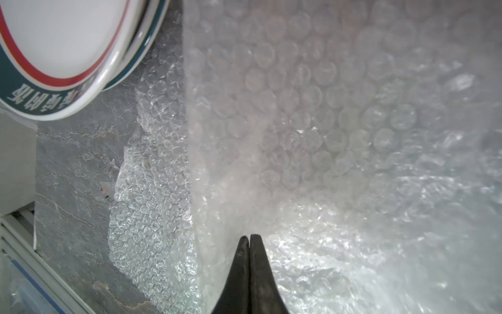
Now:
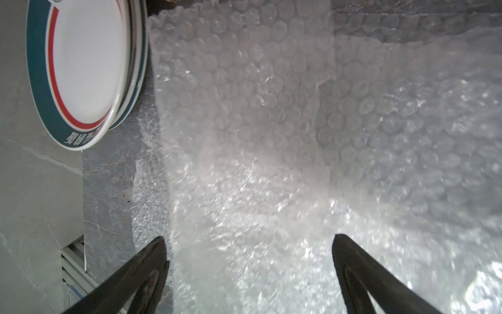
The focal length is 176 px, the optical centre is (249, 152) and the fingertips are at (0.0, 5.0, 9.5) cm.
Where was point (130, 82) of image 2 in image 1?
[135, 35]
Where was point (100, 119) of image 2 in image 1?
[77, 76]
